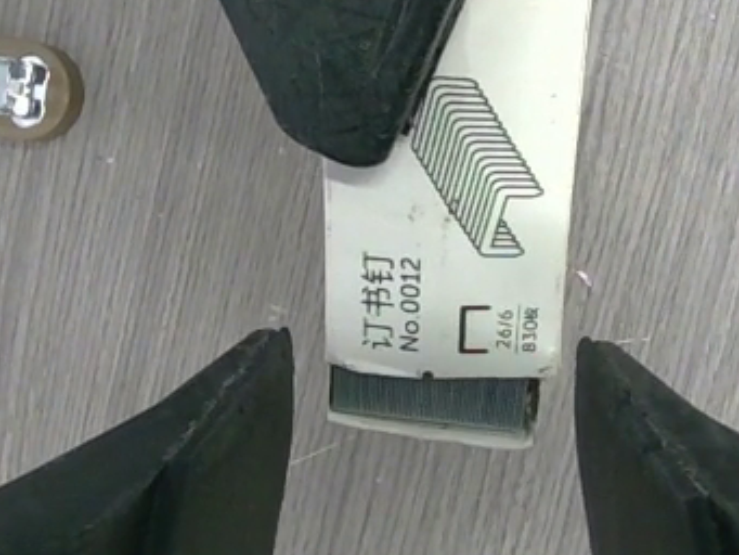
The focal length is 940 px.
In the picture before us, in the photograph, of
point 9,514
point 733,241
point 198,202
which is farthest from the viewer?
point 198,202

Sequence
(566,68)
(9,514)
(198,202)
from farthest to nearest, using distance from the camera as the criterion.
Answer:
(198,202)
(566,68)
(9,514)

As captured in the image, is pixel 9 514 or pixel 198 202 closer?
pixel 9 514

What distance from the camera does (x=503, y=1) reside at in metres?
0.101

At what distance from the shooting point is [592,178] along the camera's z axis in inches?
9.51

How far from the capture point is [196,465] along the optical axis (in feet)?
0.308

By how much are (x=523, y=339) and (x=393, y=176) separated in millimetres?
26

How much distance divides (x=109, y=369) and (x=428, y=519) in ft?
0.325

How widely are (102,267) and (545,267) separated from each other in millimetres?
184

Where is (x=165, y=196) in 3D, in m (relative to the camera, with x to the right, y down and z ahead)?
(-0.056, -0.023, 0.264)

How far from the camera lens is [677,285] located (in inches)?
9.47

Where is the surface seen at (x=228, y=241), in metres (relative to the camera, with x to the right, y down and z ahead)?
(-0.038, -0.010, 0.262)

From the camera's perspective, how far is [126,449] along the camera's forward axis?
0.099 metres

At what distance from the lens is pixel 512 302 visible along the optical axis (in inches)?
4.51

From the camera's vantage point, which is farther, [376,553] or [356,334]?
[376,553]

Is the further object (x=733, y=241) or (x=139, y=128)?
(x=139, y=128)

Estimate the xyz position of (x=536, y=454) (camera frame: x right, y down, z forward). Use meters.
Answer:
(0.046, 0.048, 0.252)

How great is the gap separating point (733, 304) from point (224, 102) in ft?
0.481

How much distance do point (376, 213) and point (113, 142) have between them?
0.563ft

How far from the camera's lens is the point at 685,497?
0.264 feet

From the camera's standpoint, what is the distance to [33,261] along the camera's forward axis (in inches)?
10.75

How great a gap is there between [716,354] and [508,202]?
6.05 inches

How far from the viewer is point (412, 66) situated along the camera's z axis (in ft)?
0.316
